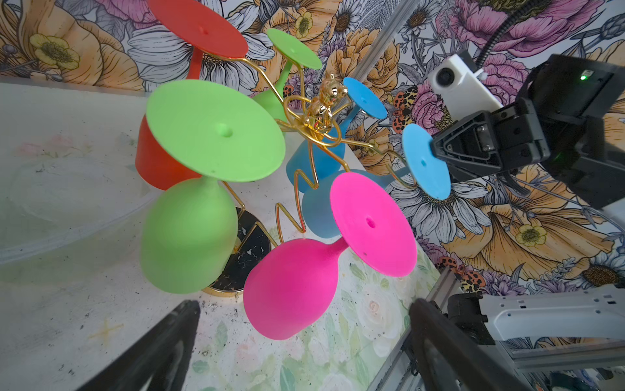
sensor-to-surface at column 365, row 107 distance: 284 millimeters
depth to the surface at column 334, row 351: 401 millimeters
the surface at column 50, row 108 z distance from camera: 386 millimeters
